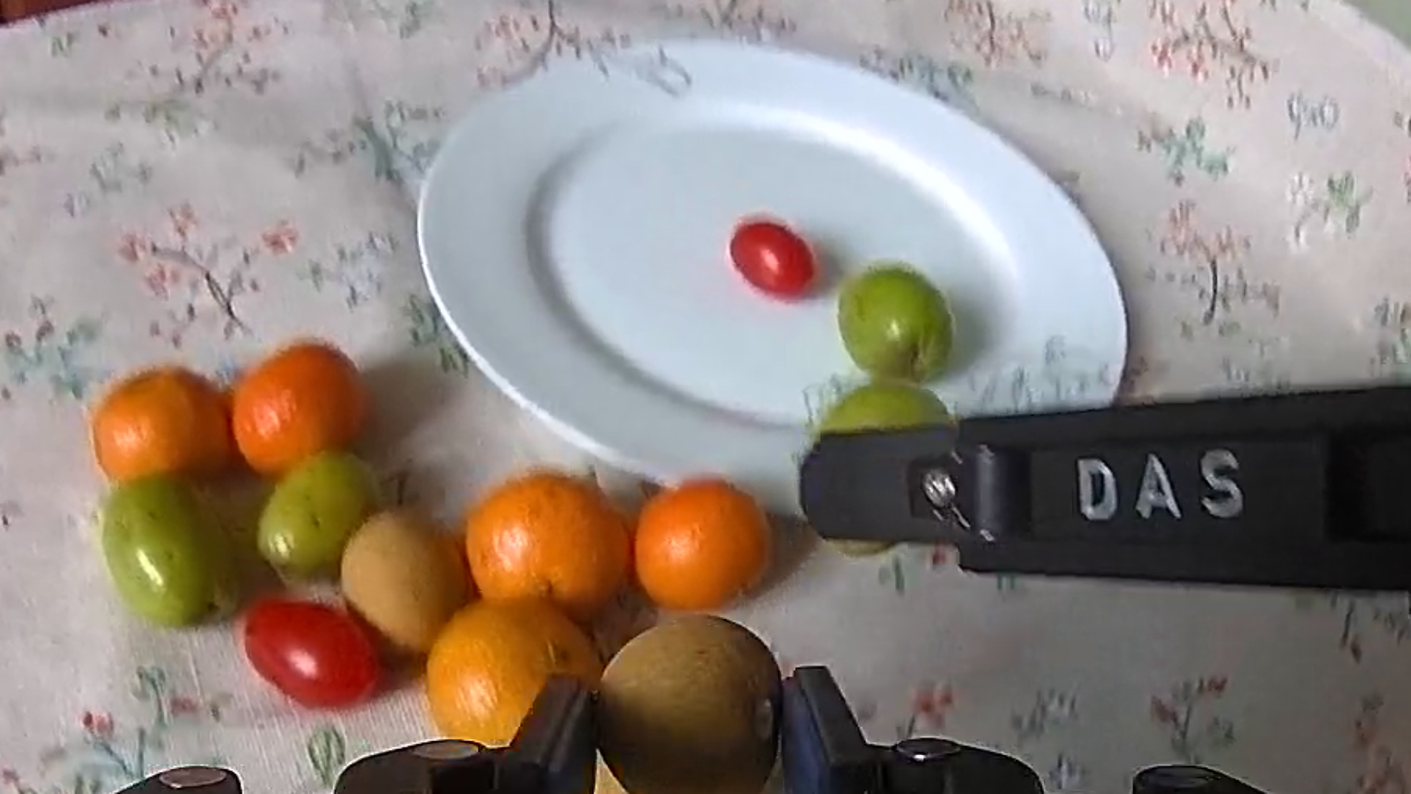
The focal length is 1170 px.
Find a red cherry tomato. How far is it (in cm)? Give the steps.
Location: (771, 255)
Opposite edges: (734, 226), (811, 292)
Size in the image = √((811 - 734)² + (292 - 226)²) = 101 px
Actual size ≈ 2.8 cm
Distance = focal length × actual size / size in the image = 1170 × 2.8 / 101 = 32.4 cm
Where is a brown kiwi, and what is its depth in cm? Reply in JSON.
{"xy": [691, 711], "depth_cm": 13.8}
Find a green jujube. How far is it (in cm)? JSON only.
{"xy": [894, 322], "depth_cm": 29.0}
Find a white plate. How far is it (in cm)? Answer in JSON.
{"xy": [508, 293], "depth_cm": 29.8}
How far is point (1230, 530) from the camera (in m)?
0.106
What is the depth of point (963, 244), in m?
0.357
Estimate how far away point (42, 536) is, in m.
0.237
